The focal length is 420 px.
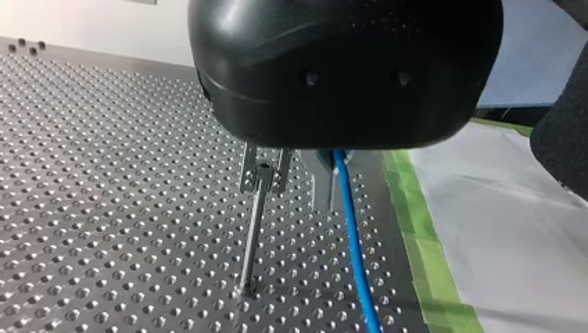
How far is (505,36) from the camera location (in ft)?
3.011

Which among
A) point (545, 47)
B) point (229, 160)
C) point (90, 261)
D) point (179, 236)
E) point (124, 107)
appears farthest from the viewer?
point (545, 47)

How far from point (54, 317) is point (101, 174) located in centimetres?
17.5

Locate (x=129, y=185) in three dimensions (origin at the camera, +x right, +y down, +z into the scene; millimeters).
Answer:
(-171, 6, 428)

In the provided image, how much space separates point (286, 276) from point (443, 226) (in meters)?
0.205

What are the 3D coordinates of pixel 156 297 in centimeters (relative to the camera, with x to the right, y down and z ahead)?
(-11.0, 9.1, 32.5)

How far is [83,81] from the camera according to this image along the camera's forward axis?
59.7 cm

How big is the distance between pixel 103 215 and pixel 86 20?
0.864m

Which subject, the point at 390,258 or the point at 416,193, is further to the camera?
the point at 416,193

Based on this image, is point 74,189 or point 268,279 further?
point 74,189

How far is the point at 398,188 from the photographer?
518 mm

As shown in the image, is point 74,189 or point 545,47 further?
point 545,47

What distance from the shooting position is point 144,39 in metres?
1.079

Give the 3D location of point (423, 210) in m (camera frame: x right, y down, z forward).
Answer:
(0.145, 0.035, 0.489)

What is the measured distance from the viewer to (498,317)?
377 millimetres

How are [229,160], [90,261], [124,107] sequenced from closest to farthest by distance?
[90,261] → [229,160] → [124,107]

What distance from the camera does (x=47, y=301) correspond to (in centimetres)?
30.5

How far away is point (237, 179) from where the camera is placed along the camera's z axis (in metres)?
0.469

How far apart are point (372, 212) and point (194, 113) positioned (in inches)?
11.13

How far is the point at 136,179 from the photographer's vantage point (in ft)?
1.433

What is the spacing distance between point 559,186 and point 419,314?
0.422 meters

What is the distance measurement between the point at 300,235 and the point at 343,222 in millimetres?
53

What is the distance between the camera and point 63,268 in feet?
1.092
